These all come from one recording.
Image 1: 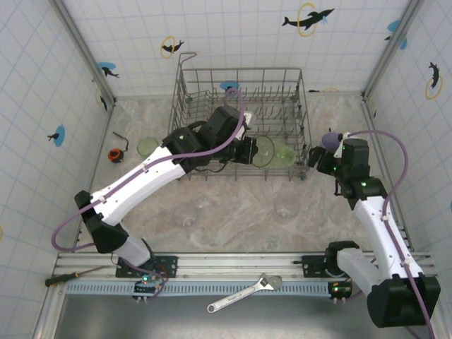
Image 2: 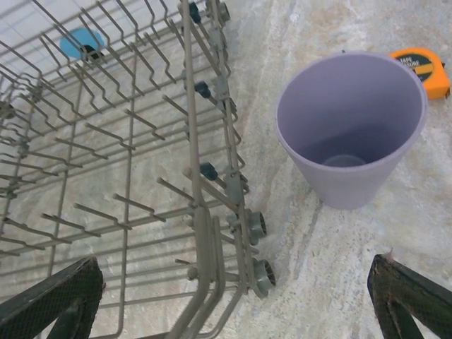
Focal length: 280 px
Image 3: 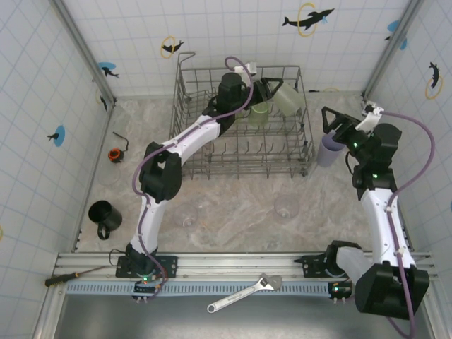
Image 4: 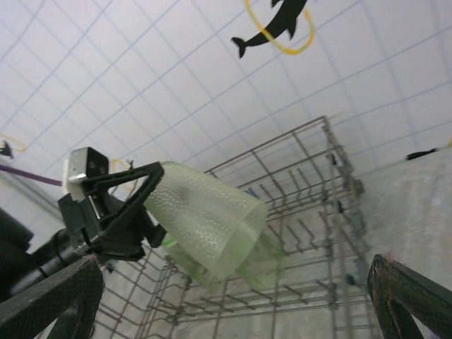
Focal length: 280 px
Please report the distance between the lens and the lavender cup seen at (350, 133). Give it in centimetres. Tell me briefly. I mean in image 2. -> About 25.1 centimeters.
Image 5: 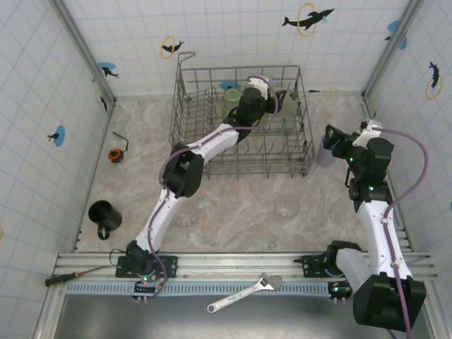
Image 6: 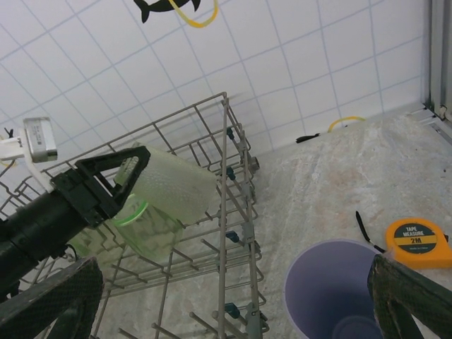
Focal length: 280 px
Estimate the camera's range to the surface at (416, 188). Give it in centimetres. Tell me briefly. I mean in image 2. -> 25.1 centimeters.
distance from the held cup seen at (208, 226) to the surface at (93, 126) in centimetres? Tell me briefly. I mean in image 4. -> 53.4 centimeters
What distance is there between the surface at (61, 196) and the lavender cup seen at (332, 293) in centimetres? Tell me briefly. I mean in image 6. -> Estimated: 28.6 centimeters.
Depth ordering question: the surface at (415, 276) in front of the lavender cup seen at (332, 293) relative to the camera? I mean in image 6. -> Yes
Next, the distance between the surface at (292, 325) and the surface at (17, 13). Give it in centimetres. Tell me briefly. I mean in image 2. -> My estimate is 62.7 centimeters.
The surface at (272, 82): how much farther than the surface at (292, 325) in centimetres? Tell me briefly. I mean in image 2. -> Estimated 11.7 centimeters.
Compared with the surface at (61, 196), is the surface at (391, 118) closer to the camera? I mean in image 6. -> No
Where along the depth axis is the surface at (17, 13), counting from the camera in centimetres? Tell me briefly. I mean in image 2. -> Close to 47.1 centimeters.
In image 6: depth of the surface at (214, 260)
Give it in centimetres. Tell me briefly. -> Its depth is about 43.2 centimeters.
